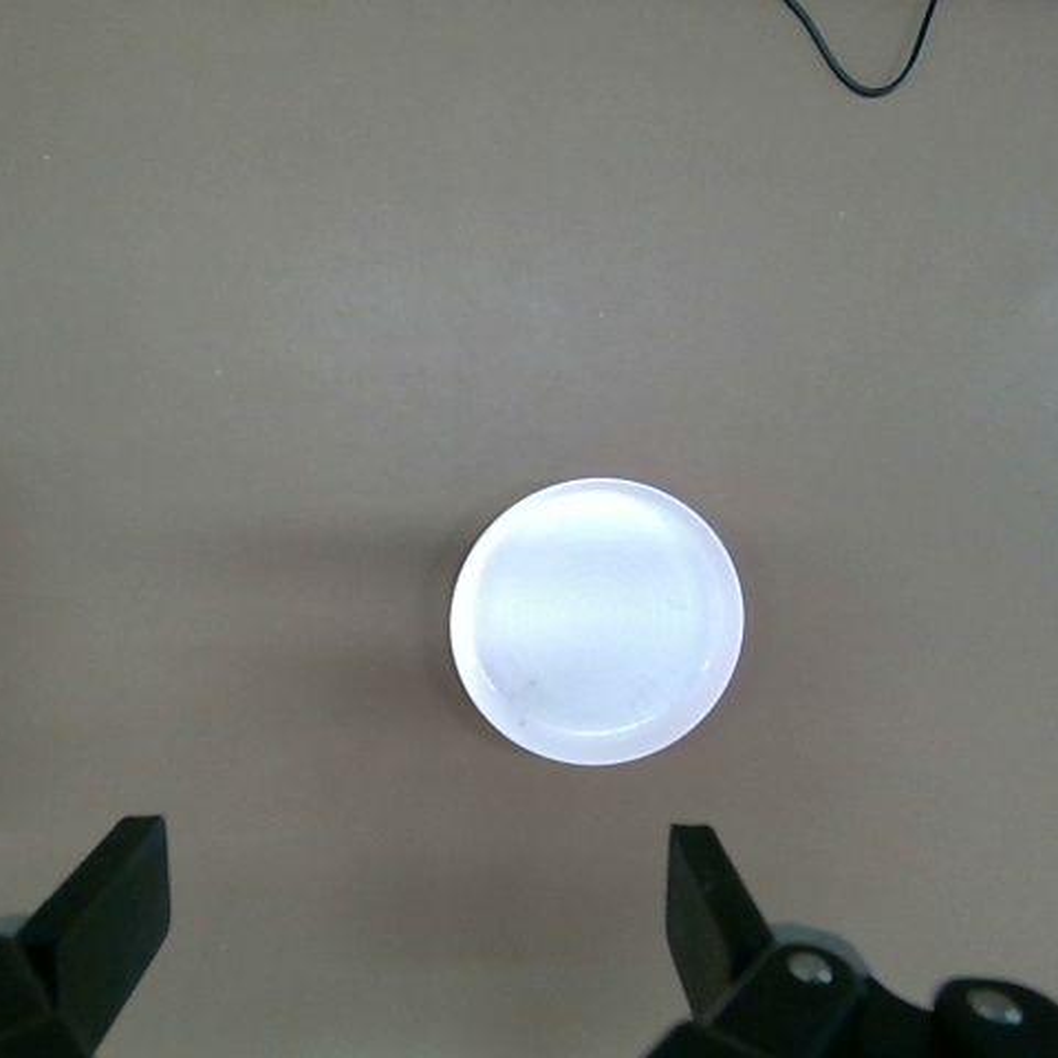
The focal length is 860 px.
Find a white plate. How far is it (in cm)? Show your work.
Pixel: (596, 600)
Edges: (450, 621), (741, 621)
Apparent span = 741 - 450 = 291 px
Actual span ~ 18.4 cm
Distance = focal length * actual span / apparent span = 860 * 18.4 / 291 = 54.4 cm
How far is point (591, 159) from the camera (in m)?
0.516
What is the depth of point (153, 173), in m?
0.513
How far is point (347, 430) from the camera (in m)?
0.536
